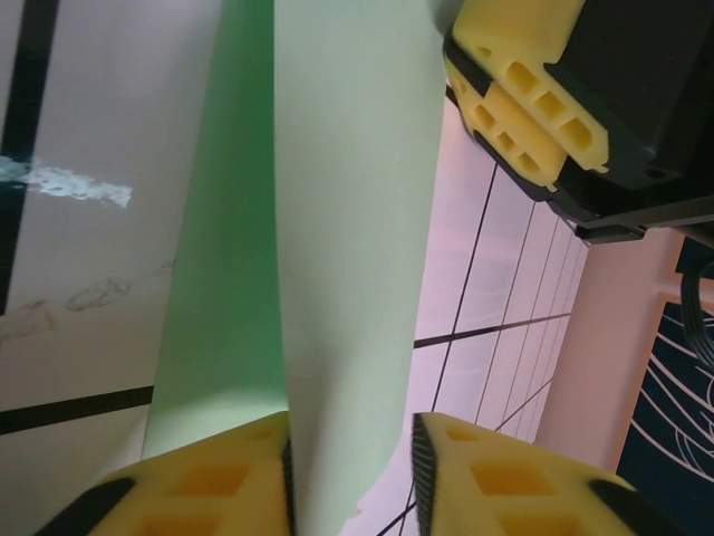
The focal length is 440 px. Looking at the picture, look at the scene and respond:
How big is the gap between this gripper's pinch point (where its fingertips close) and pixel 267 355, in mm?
35

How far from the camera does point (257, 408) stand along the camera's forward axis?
0.388 ft

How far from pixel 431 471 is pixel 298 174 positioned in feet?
0.228

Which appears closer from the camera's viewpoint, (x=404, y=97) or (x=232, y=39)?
(x=232, y=39)

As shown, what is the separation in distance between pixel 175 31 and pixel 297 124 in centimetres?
3.4

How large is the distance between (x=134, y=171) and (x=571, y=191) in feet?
0.470

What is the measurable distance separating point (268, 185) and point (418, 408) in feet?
0.507

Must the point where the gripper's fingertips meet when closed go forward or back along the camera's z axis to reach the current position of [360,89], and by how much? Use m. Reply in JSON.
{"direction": "forward", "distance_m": 0.027}

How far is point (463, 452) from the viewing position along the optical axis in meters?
0.072

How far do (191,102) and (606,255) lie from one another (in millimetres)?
693

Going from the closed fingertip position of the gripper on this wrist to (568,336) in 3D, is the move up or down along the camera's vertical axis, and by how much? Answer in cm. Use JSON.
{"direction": "down", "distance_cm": 6.5}

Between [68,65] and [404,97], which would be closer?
[68,65]

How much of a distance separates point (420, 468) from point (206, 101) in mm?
82

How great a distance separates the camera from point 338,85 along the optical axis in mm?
113

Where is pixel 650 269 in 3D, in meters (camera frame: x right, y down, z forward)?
(0.422, -0.001, 0.623)

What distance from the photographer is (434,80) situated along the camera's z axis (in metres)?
0.152

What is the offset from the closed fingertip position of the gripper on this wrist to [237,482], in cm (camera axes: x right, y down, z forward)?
(-1.9, -0.2, -2.7)

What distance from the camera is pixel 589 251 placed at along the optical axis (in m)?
0.656

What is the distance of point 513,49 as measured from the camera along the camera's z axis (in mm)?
123

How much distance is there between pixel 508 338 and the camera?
0.343 meters

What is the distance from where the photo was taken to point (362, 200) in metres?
0.124

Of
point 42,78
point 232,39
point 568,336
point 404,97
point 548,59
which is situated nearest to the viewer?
point 42,78

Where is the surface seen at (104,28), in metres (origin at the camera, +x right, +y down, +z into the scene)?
(-0.038, -0.037, 0.067)

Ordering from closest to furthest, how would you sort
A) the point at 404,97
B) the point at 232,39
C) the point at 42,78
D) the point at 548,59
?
the point at 42,78, the point at 232,39, the point at 548,59, the point at 404,97

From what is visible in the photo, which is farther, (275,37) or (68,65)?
(275,37)

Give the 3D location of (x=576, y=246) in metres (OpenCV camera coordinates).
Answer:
(0.263, -0.029, 0.522)

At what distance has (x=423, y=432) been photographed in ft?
0.265
